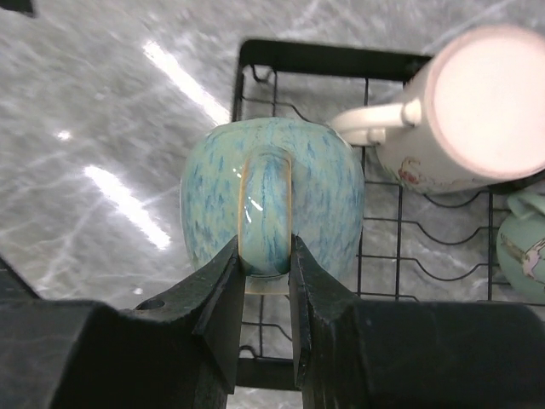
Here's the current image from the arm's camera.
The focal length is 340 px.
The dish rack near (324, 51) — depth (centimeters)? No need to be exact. 28 centimeters
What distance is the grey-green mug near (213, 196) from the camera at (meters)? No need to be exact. 0.16 meters
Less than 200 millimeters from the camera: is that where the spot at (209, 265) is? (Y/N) Y
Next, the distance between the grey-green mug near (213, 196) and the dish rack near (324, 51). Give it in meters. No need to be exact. 0.19 meters
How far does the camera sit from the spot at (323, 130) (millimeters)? 170 millimeters
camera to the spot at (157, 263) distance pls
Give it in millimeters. 335 millimeters
